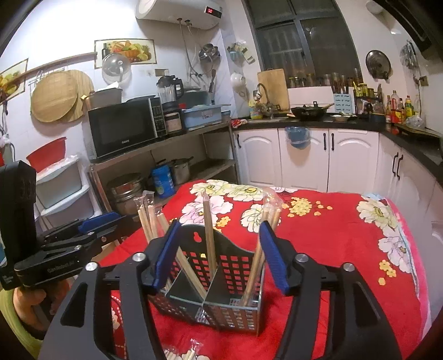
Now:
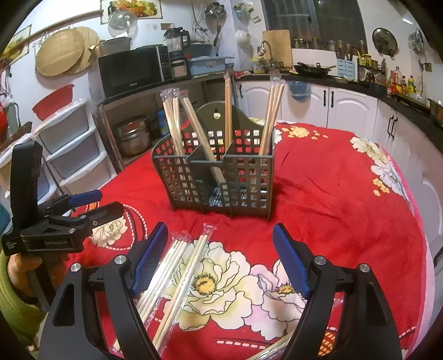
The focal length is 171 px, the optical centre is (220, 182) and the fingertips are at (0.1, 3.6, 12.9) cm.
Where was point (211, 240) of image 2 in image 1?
[199, 354]
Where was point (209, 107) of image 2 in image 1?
[188, 229]
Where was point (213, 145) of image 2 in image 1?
[197, 264]
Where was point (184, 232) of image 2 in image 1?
[172, 347]
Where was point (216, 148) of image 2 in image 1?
[201, 267]
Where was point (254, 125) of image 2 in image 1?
[241, 252]
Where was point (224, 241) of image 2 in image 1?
[212, 356]
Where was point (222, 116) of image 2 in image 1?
[203, 241]
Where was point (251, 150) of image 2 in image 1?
[240, 273]
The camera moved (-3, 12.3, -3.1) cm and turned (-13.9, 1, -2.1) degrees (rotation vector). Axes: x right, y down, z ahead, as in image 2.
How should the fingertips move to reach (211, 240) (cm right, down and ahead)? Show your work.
In image 1: (199, 354)
Lens distortion: too large to triangulate
Estimated depth ~ 23.2 cm
Right of the camera ~ -1.2 cm
Down from the camera ~ 8.3 cm
From the fingertips = (right, down, depth) - fingertips = (-1.2, 8.3, 23.2) - (0.1, 3.6, 12.9) = (-1.3, 4.7, 10.3) cm
If I closed now, would that point be between the fingertips? no
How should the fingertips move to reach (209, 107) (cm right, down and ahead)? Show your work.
In image 1: (188, 229)
Lens distortion: too large to triangulate
Estimated depth ~ 24.8 cm
Right of the camera ~ -1.7 cm
Down from the camera ~ -11.7 cm
From the fingertips = (right, down, depth) - fingertips = (-1.7, -11.7, 24.8) - (0.1, 3.6, 12.9) = (-1.8, -15.3, 11.9) cm
If I closed now, would that point be between the fingertips? no
